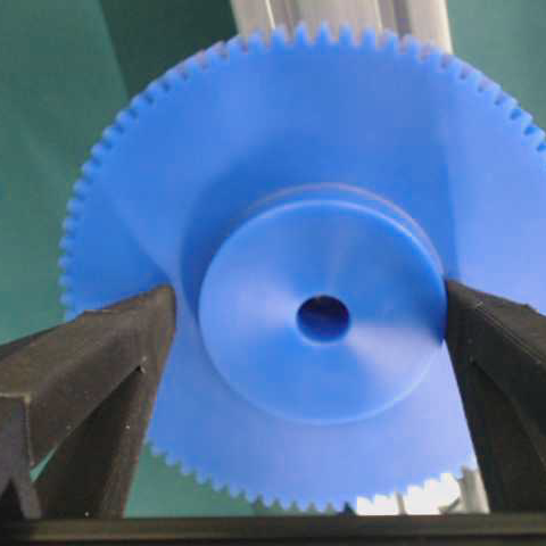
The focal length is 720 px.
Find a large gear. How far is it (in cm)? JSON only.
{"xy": [302, 181], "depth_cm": 16.1}
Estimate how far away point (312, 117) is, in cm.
15.5
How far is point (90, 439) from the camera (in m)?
0.130
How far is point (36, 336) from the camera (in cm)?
12.6
